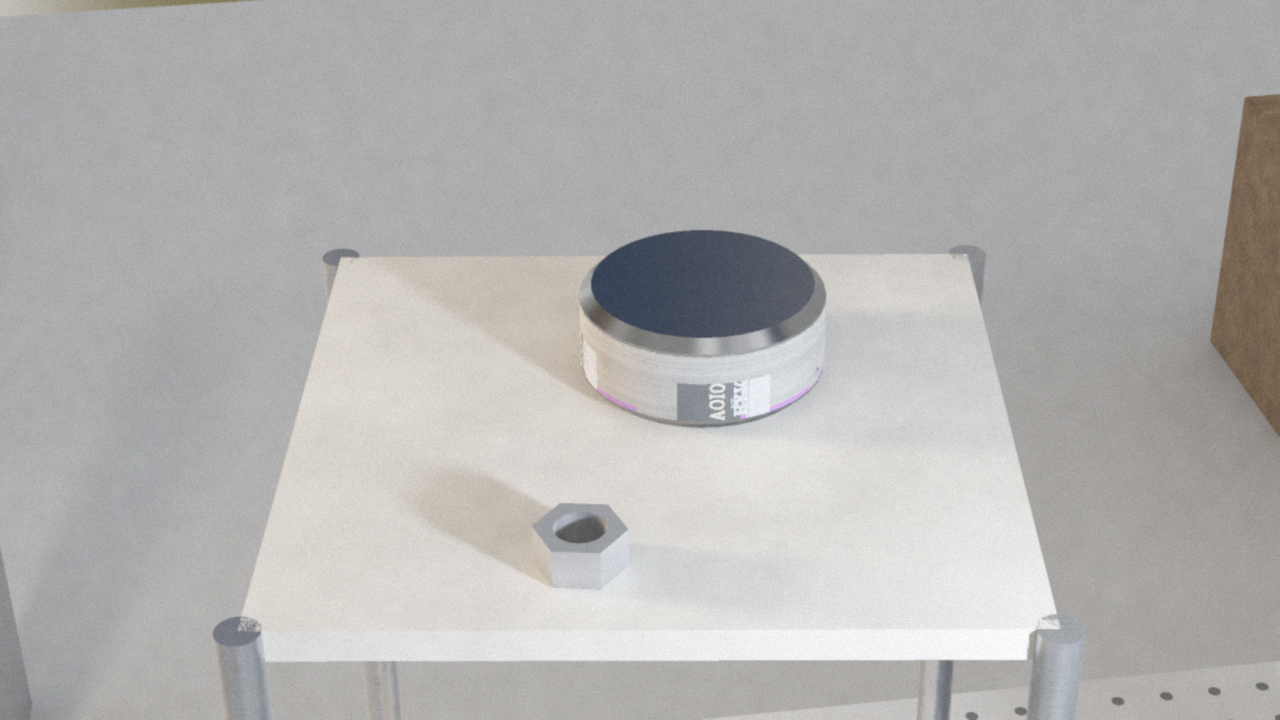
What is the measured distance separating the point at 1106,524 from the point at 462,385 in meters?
2.687

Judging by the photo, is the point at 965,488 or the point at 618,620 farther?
the point at 965,488

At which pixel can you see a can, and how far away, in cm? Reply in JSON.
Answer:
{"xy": [702, 328], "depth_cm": 71.5}

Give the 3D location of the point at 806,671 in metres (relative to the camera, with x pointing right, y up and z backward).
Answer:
(0.233, -0.435, -3.021)

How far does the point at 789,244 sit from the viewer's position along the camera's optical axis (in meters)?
4.113

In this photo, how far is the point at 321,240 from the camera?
13.625ft

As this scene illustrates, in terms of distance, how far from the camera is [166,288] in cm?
399.7

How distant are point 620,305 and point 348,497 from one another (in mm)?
113

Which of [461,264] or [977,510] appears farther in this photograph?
[461,264]

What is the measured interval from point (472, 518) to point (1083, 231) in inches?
141.23

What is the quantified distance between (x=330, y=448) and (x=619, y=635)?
5.46 inches

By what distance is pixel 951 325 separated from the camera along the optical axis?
0.784 m

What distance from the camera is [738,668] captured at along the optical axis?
3.028 metres

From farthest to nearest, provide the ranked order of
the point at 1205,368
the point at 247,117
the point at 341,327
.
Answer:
the point at 247,117
the point at 1205,368
the point at 341,327

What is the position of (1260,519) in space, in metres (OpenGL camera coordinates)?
(0.953, -0.245, -3.320)

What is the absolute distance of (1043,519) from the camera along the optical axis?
3.328 meters

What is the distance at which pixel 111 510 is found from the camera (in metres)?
3.382

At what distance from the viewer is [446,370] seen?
76.2 centimetres
